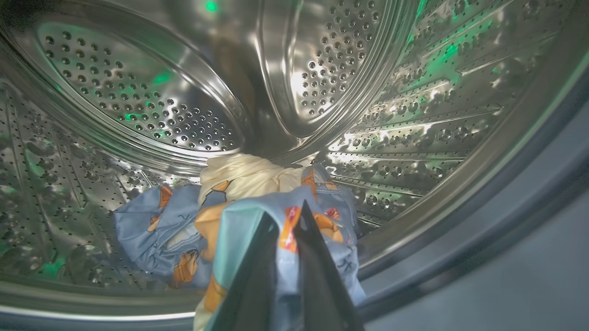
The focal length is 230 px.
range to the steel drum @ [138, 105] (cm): 33.4
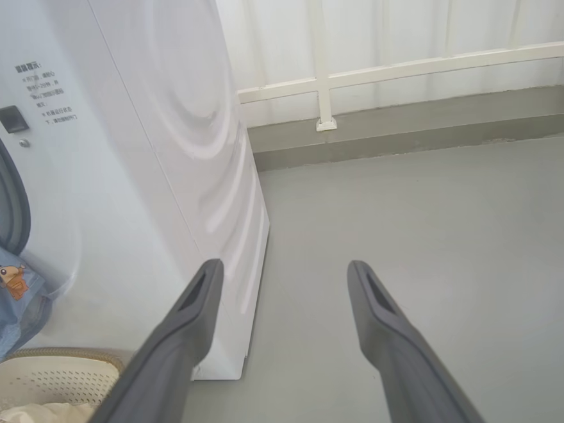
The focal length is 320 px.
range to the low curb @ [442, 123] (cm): 109.4
